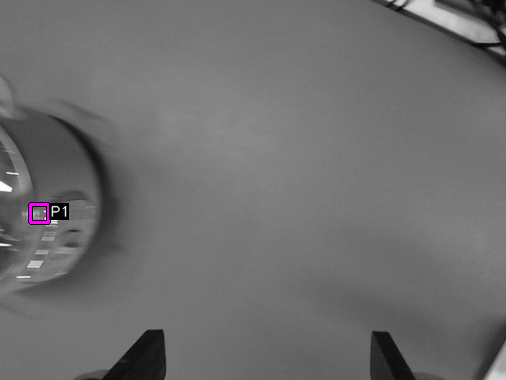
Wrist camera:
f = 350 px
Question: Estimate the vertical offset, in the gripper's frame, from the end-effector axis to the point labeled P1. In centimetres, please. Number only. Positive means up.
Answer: 4.8

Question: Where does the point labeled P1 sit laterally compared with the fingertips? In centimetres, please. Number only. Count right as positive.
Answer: -26.0

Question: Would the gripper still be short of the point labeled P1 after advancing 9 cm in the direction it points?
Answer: yes

